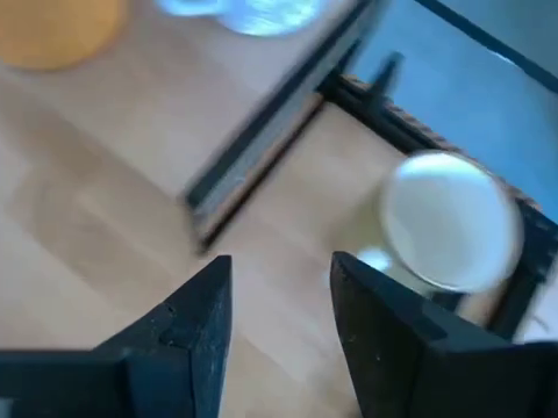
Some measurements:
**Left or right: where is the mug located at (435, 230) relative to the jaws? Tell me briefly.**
Confirmed: right.

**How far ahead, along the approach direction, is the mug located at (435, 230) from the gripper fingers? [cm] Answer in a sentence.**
The mug located at (435, 230) is 12.2 cm ahead.

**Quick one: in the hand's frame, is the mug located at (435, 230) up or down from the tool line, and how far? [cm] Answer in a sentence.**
Move 4.1 cm down.

